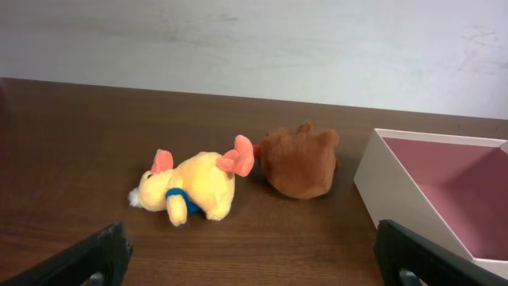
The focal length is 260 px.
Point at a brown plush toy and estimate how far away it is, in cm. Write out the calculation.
Position in the image: (300, 164)
Endpoints: (262, 169), (334, 154)
Size in the image = √((334 − 262)² + (169 − 154)²) = 74 px
True size ≈ 9.7 cm
Distance = focal length × true size / size in the image = 260 × 9.7 / 74 = 34.1 cm
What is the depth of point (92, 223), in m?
0.289
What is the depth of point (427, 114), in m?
0.651
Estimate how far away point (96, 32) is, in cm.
55.3
